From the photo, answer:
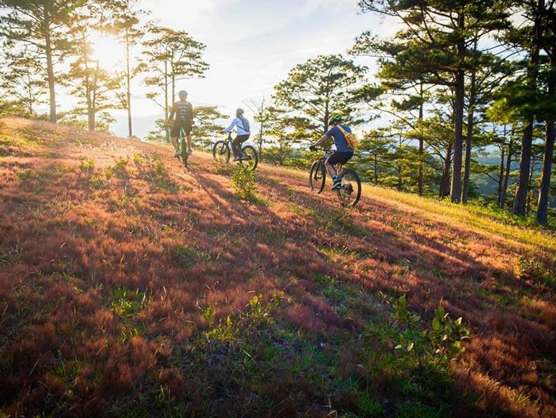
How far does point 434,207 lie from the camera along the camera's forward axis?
17.2m

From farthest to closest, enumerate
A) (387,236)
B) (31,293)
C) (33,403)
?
(387,236), (31,293), (33,403)

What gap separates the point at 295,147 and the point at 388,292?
3745cm

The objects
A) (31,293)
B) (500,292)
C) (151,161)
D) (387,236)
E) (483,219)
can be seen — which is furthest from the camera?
(483,219)

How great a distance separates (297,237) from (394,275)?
89.3 inches

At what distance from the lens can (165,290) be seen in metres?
4.33

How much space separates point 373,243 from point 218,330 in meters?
5.62

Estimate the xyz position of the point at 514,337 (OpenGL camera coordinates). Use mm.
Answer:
(3621, -1968, -5186)

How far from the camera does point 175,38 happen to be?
35.2 meters

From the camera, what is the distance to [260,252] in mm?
6428

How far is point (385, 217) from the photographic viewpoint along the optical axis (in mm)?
11713

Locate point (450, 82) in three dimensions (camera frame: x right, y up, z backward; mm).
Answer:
(11164, 8218, -21216)

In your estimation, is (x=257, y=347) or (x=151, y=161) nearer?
(x=257, y=347)

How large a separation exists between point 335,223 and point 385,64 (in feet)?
49.5

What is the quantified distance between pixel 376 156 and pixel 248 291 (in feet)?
139

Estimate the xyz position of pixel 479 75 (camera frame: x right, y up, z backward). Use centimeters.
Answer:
(1538, 1027, -2527)

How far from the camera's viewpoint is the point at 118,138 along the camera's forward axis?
23.9 meters

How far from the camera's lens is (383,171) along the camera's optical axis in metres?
54.6

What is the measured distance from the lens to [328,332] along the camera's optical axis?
14.5 feet

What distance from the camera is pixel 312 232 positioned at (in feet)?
26.6

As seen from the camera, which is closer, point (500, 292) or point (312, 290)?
point (312, 290)

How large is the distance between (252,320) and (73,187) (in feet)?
22.8

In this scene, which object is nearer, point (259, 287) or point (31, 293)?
point (31, 293)
